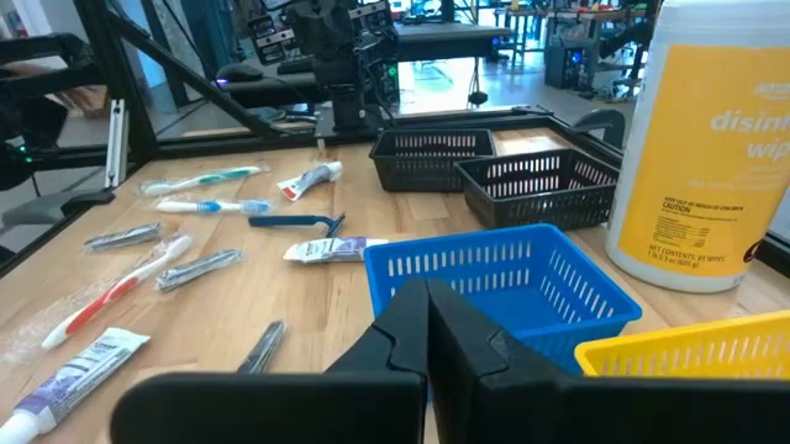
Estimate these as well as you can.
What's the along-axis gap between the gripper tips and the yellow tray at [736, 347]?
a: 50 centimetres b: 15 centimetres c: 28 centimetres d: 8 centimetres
d
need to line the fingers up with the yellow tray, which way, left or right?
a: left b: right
b
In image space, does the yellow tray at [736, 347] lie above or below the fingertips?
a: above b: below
b
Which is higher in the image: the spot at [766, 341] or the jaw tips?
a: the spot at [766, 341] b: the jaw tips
b
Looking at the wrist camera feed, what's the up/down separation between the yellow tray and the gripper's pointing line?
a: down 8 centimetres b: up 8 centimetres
a
